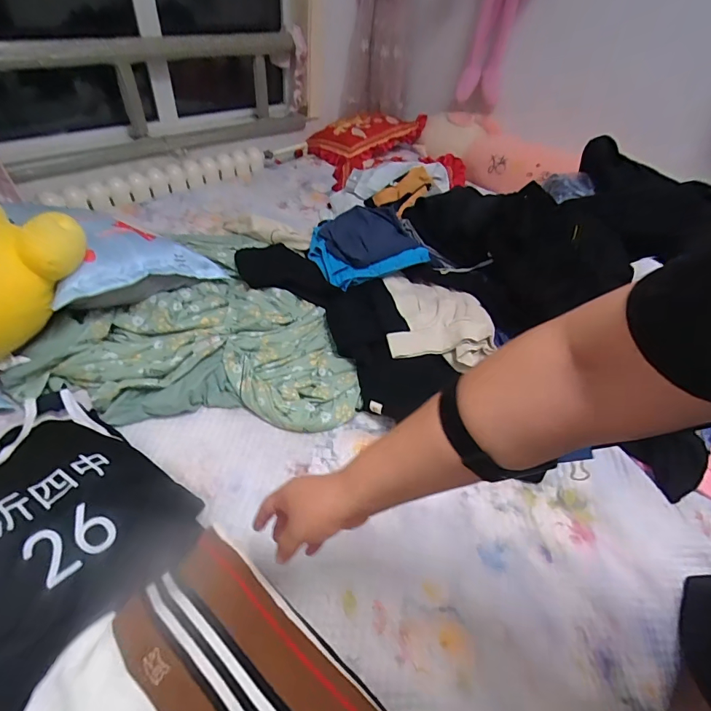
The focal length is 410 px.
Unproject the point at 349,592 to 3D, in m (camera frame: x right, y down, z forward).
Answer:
(-0.009, 0.359, 0.619)

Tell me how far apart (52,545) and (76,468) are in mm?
126

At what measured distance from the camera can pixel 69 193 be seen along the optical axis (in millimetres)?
1450

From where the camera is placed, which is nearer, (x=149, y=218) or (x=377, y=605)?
(x=377, y=605)

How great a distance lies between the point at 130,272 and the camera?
2.817 feet

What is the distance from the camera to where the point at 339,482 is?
0.400 meters

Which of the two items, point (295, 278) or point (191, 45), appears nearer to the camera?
point (295, 278)

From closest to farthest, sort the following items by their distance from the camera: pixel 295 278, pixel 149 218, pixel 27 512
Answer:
pixel 27 512 < pixel 295 278 < pixel 149 218

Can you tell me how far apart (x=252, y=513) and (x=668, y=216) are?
4.343 feet

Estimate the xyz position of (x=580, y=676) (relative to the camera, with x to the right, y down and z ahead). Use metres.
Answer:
(0.319, 0.455, 0.580)

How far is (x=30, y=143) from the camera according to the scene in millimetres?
1543

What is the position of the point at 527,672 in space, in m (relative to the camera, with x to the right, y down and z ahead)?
(0.241, 0.443, 0.571)

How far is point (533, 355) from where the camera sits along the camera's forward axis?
1.046 feet

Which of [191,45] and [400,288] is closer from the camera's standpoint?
[400,288]

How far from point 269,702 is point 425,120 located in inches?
95.97

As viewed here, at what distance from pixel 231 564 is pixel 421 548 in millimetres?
321

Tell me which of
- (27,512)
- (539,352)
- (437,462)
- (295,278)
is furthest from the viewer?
(295,278)

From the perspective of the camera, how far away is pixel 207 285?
105.1 centimetres

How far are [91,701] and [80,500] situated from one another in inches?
11.03

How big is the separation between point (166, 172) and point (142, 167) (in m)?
0.102

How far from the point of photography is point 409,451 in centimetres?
36.5

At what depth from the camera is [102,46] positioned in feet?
4.913

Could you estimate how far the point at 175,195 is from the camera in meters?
1.659
